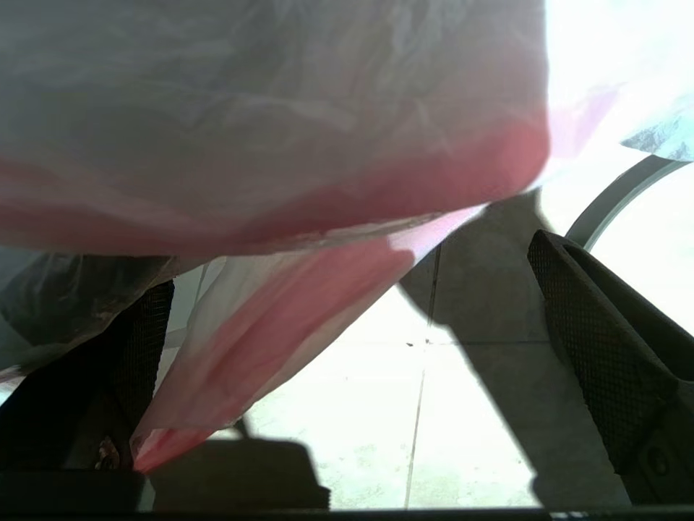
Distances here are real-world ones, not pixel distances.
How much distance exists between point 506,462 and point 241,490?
271 millimetres

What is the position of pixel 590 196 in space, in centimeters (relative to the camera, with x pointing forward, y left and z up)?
(36.0, -18.2, 4.8)

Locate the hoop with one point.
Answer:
[615,193]

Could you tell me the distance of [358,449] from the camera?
45.8cm

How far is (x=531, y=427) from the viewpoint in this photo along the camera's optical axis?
1.501 ft

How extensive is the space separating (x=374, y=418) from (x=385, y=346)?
0.270 feet

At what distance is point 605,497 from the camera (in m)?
0.507

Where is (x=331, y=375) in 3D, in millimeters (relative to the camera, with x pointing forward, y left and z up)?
(419, 15, -103)

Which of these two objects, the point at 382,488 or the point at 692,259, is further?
the point at 382,488

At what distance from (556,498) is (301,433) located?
11.09 inches

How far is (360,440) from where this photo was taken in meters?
0.454

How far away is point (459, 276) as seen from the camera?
0.384 m

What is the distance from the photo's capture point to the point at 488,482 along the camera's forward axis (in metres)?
0.485

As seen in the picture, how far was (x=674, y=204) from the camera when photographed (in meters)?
0.366

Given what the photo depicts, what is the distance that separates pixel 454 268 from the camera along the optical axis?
380 millimetres

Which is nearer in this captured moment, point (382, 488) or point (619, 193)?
point (619, 193)

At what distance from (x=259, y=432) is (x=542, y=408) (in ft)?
0.885
